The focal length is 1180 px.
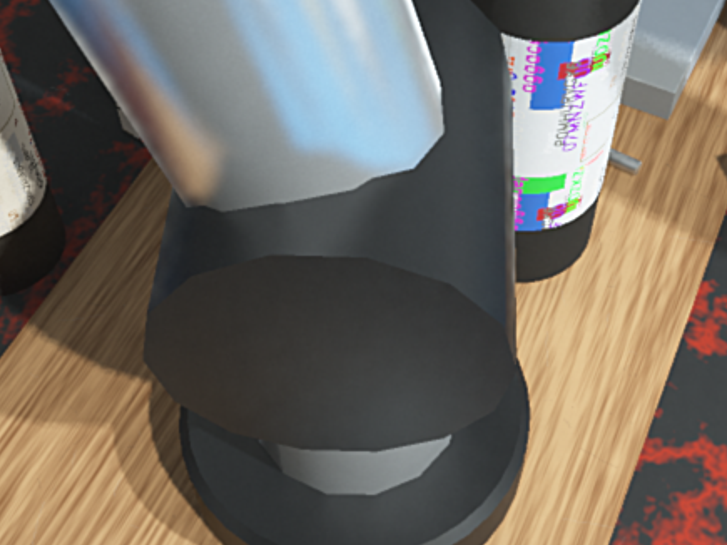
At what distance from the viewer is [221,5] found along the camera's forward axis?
0.852 feet

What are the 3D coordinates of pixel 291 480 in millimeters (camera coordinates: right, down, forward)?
(-27, 79, 452)

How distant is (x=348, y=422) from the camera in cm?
36.7

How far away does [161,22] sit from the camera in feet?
0.86

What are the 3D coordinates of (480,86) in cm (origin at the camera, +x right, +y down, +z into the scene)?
(3.6, -5.7, 36.0)

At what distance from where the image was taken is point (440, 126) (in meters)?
0.33

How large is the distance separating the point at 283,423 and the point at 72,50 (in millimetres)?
345

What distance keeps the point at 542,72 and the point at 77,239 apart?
9.73 inches

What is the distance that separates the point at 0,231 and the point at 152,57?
27.0 cm

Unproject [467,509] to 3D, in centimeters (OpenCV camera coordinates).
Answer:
(3.9, 8.9, 44.3)

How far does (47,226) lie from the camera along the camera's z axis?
0.54 meters

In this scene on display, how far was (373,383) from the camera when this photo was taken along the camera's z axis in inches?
13.67

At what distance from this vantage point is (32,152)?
1.699 feet

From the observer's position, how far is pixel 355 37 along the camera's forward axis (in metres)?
0.28

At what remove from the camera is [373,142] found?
30.6cm
